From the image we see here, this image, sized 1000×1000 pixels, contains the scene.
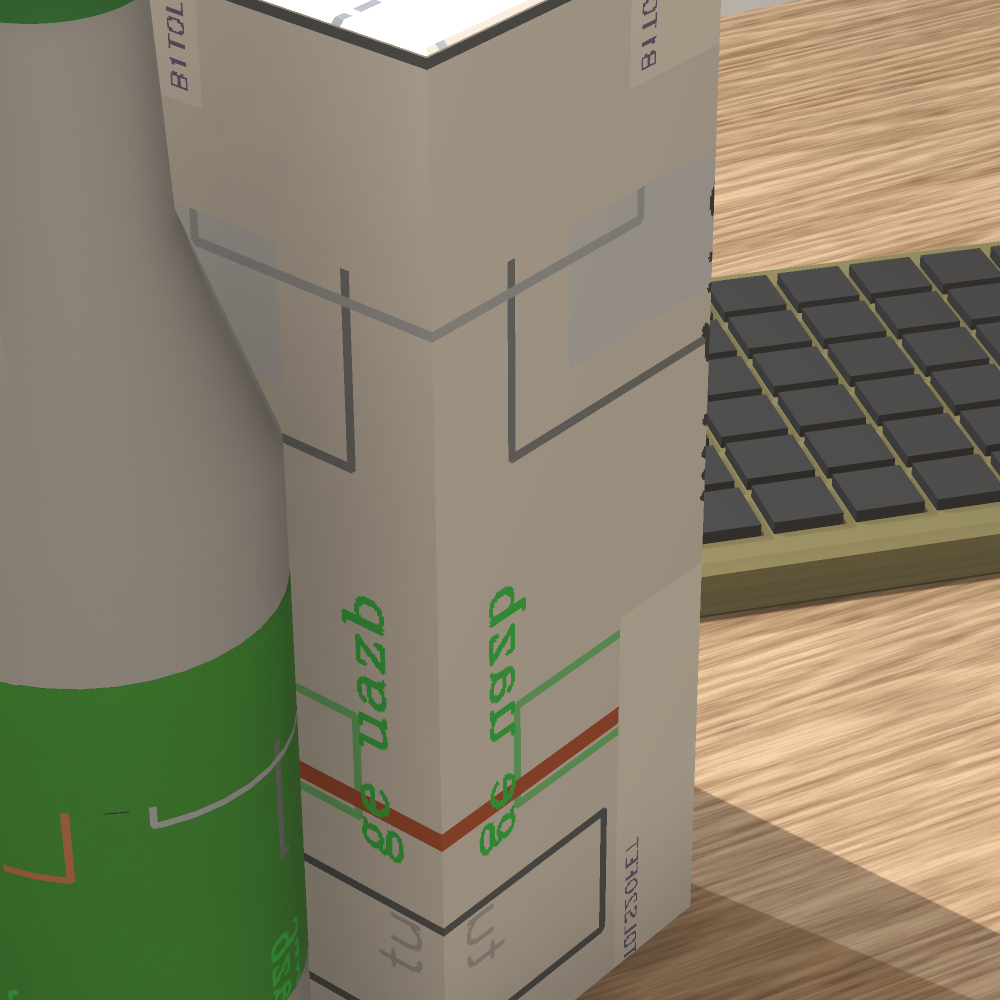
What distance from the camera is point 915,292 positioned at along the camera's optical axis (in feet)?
2.539

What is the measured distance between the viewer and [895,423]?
0.717 meters

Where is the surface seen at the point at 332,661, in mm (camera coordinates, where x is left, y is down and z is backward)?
(28, 27, -517)

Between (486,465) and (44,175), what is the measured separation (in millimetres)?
94

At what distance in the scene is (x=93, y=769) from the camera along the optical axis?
0.467m

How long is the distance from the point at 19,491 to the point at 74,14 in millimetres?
70

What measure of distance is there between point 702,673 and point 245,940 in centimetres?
18.8

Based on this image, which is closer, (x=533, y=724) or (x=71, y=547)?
(x=71, y=547)

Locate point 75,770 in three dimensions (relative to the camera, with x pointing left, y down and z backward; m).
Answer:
(0.064, 0.041, -0.467)

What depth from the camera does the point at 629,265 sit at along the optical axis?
0.503 metres

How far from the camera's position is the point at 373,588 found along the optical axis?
502 mm

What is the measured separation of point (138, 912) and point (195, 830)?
16mm

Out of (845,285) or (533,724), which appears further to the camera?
(845,285)

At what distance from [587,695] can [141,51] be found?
15.7cm

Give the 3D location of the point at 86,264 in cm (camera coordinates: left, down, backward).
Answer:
(5.8, -3.3, -43.9)

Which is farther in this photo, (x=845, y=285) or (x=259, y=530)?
(x=845, y=285)

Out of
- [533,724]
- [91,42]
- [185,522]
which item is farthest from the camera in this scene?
[533,724]

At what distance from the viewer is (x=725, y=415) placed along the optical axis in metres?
0.720

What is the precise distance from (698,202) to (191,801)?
0.424ft

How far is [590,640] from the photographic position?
53.3 centimetres

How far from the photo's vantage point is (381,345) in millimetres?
476

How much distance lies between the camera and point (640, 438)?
52.3 cm

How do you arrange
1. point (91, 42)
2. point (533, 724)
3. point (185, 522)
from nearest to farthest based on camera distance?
point (91, 42)
point (185, 522)
point (533, 724)
